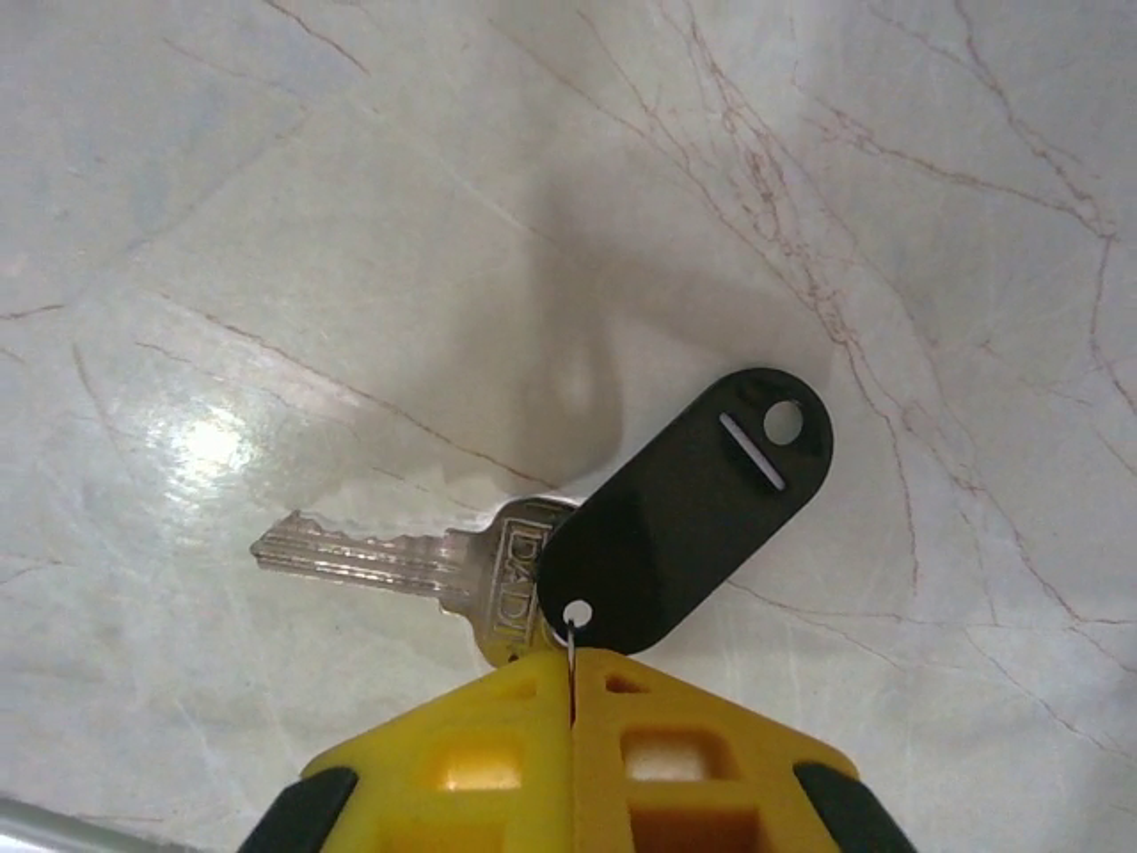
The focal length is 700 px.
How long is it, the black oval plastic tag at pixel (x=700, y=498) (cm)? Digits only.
5.2
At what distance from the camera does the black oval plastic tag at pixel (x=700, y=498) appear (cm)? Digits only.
10.1
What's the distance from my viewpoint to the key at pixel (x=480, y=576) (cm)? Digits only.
10.6
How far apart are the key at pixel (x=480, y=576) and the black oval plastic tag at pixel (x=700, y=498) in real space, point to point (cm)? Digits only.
3.5
